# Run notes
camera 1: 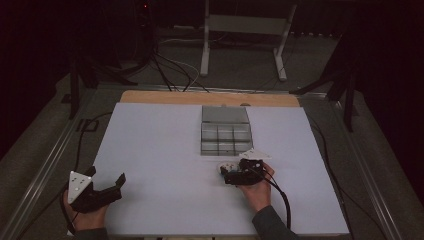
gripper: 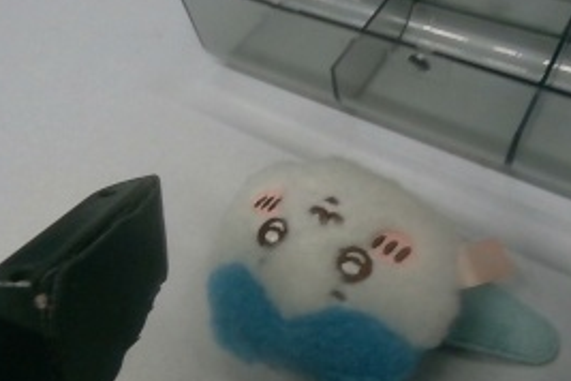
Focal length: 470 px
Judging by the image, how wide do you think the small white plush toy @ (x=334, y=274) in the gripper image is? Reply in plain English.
A gripper closing on the small white plush toy @ (x=334, y=274) in the gripper image needs an opening of about 6.0 centimetres.
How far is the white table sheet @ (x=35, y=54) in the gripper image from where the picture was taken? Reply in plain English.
The depth of the white table sheet @ (x=35, y=54) in the gripper image is 21.1 centimetres.
